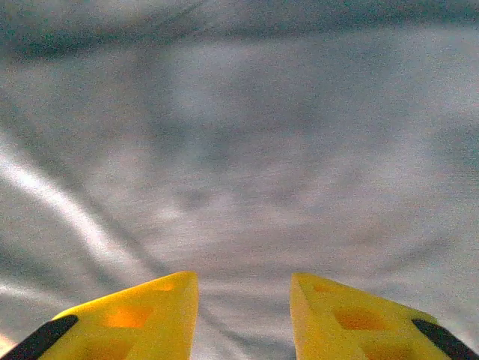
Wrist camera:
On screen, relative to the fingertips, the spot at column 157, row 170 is higher.
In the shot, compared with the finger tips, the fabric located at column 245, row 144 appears higher.
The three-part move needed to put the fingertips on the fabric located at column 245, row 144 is 0.0 centimetres to the right, 3.0 centimetres up and 4.9 centimetres forward.
